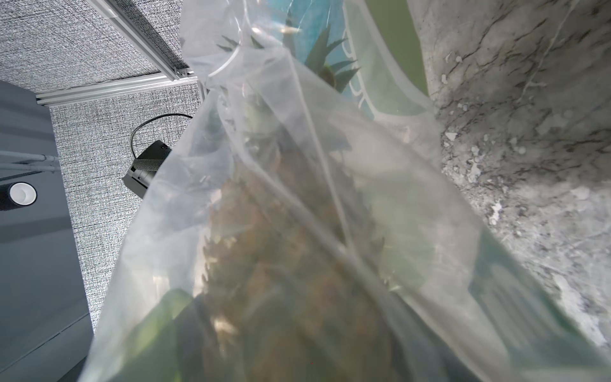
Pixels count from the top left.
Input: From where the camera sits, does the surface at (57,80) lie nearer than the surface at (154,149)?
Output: Nope.
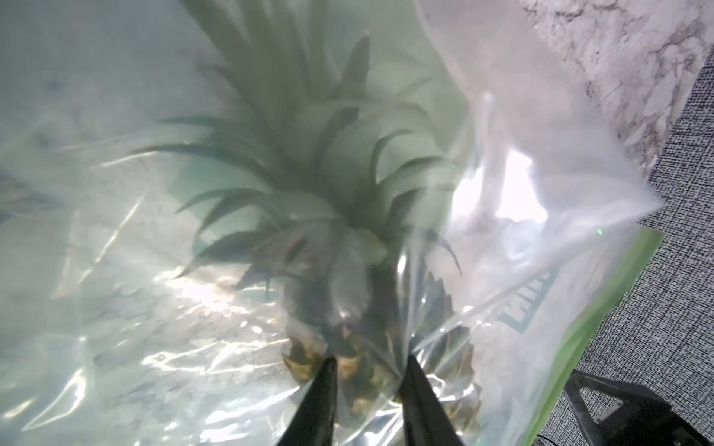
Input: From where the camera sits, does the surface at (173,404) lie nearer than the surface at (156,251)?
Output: Nope.
